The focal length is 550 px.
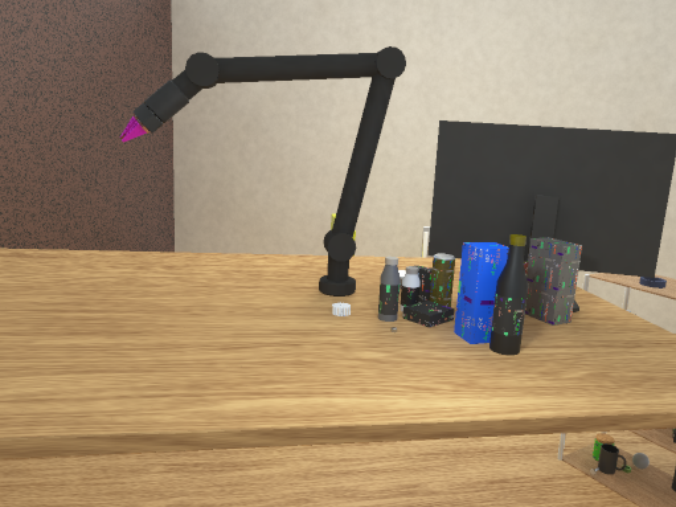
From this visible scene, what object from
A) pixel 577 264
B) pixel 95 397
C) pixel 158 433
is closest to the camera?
pixel 158 433

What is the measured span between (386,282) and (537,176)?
20.37 inches

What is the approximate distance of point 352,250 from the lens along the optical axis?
1.37 m

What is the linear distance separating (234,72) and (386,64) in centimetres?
35.3

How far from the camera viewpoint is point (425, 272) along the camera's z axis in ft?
4.39

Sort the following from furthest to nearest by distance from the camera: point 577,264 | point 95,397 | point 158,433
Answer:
point 577,264
point 95,397
point 158,433

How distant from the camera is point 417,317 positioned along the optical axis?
120.2 centimetres

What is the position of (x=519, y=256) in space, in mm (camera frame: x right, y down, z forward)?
(344, 5, 1017)

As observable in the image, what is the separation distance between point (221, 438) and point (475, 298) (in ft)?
1.85

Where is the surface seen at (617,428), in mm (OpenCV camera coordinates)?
(437, 274, 828)

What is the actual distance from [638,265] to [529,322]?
1.195 feet

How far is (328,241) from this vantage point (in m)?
1.36

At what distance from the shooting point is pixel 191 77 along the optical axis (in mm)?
1246

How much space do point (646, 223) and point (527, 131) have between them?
1.241ft

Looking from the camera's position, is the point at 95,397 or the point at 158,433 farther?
the point at 95,397

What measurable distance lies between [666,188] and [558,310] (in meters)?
0.43

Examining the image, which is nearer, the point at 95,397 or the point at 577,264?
the point at 95,397

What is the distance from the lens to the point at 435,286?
1285mm

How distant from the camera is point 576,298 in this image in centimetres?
147.2

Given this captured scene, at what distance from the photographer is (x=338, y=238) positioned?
135.9cm

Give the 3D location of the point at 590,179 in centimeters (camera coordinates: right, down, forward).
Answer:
(64.0, -18.8, 134.8)

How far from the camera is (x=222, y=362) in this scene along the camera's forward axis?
3.151 feet
